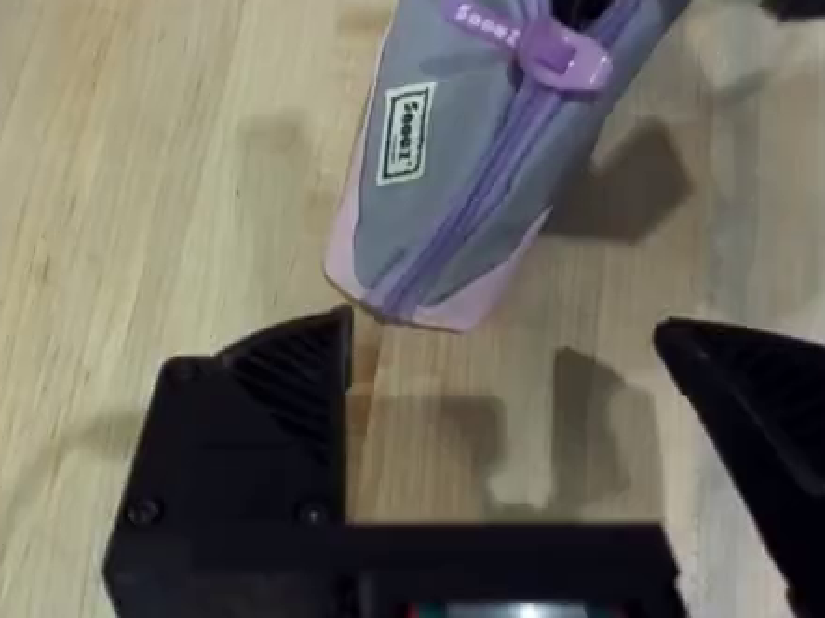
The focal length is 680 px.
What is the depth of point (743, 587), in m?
0.27
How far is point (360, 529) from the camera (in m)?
0.11
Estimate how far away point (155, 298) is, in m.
0.29
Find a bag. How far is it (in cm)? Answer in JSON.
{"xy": [481, 134], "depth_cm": 22.3}
